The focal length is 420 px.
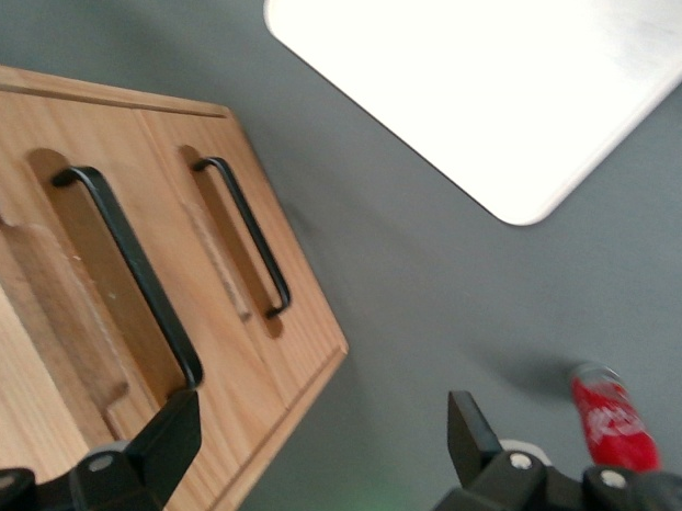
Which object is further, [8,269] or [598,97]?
[598,97]

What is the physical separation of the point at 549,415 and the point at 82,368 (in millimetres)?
486

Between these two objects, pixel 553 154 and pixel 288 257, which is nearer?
pixel 553 154

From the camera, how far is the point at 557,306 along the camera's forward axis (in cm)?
46.2

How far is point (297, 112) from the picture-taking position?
0.500 metres

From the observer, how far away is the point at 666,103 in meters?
0.386

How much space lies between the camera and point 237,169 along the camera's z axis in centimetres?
48.3

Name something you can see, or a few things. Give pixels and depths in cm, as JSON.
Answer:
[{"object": "red can", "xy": [613, 417], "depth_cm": 38.1}]

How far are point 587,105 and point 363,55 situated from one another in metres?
0.232

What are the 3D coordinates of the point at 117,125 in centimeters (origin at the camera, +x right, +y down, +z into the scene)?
(-18.5, -10.8, 34.9)

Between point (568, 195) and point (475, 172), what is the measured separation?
0.318 feet

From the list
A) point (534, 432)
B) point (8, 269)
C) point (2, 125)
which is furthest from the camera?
point (534, 432)

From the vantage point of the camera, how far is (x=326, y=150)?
0.501 m

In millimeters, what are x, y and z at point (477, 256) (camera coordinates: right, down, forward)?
(154, 1, 476)

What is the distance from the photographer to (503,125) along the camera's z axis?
431mm

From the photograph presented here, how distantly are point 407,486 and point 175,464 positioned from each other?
55.2cm

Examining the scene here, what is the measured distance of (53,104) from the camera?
11.86 inches

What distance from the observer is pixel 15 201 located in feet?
0.827
